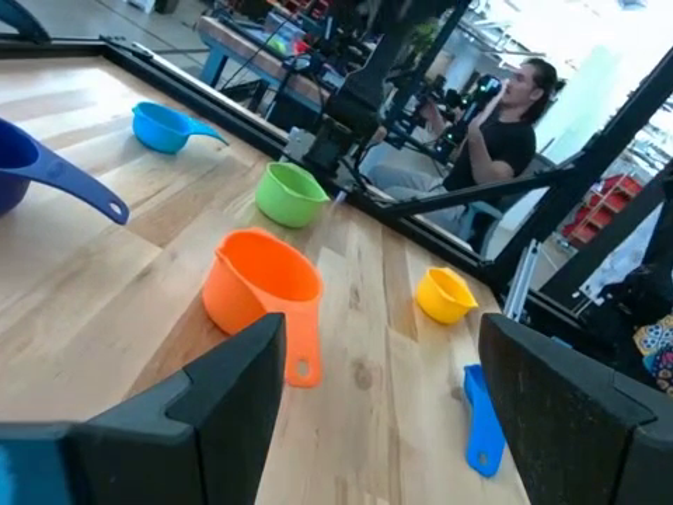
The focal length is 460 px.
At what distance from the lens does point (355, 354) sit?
0.409 m

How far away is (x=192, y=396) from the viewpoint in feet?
0.216

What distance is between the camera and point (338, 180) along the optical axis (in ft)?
2.458

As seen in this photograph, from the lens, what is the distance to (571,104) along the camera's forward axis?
4180 millimetres

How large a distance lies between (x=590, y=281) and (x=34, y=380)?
402.3cm

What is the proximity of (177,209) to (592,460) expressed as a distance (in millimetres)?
437

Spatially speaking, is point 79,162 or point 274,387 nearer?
point 274,387

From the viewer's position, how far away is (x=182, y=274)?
14.65 inches

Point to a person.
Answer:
(505,119)

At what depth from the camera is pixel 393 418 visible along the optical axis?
14.37 inches

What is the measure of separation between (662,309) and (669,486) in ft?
2.946

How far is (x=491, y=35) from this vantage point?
4.229m

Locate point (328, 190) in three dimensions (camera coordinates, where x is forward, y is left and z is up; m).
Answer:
(0.739, 0.012, 0.101)

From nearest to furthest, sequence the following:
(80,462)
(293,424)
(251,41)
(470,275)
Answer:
1. (80,462)
2. (293,424)
3. (470,275)
4. (251,41)

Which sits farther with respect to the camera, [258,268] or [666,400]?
[258,268]

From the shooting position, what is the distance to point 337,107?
0.687m

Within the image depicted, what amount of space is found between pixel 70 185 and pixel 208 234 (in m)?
0.145

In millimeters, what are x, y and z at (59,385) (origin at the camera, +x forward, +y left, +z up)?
(242, 147, -70)
